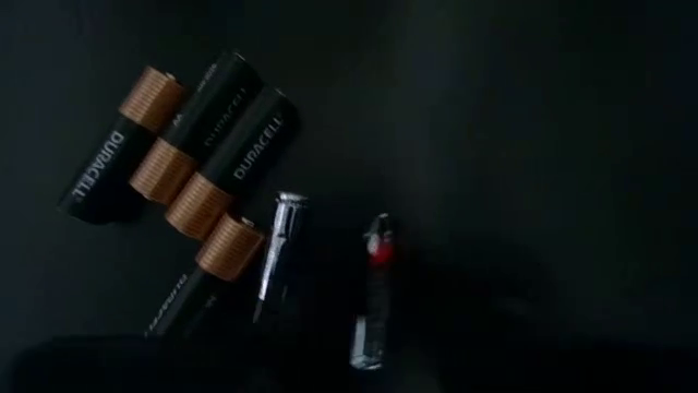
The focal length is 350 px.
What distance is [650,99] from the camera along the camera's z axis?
0.354ft

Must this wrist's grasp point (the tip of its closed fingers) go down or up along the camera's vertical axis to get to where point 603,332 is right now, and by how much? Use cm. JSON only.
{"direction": "down", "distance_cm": 2.0}

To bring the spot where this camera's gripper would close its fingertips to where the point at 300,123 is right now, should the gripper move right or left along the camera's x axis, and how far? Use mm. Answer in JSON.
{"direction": "left", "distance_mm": 26}

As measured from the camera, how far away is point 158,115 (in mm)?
101

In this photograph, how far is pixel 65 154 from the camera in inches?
4.30

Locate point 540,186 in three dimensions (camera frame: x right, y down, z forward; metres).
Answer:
(0.057, -0.004, 0.107)

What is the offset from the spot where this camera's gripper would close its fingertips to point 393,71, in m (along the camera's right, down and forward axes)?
(0.003, -0.059, 0.000)

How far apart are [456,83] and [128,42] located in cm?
10.5

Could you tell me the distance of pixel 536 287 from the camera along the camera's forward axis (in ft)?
0.343

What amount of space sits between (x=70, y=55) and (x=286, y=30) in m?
0.070

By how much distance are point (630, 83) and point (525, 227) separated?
5.6 centimetres

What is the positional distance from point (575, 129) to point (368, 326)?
3.43 inches

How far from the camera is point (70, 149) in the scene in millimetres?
109

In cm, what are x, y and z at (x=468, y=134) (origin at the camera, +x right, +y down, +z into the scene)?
(3.6, -2.0, 10.8)

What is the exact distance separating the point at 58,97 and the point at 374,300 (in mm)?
118

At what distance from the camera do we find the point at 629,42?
10.9 centimetres

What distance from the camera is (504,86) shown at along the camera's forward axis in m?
0.109

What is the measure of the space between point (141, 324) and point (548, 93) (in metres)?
0.143

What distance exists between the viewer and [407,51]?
11.0 cm

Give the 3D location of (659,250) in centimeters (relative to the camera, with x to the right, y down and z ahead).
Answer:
(9.2, 1.5, 10.5)

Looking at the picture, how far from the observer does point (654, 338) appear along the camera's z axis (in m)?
0.103

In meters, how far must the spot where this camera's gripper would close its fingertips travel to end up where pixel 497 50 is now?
0.075
